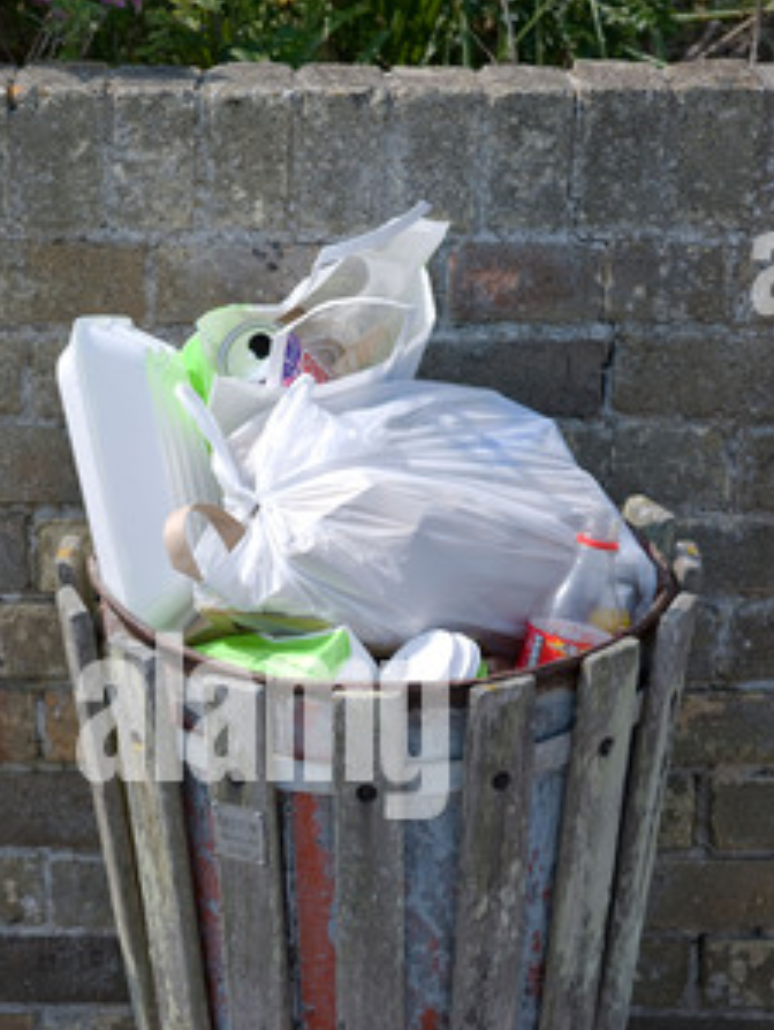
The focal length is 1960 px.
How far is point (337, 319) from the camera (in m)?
2.541
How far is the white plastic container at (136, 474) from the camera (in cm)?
245.5
